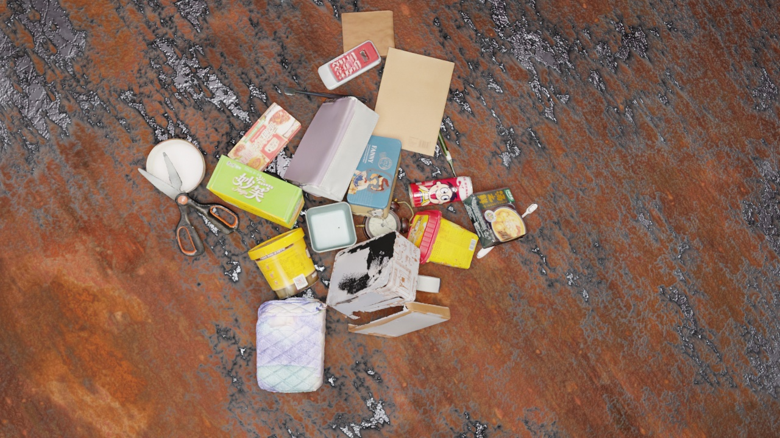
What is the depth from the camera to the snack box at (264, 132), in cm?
118.8
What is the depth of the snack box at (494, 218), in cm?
118.6
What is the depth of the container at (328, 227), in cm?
115.0
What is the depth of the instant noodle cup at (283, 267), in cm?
113.7
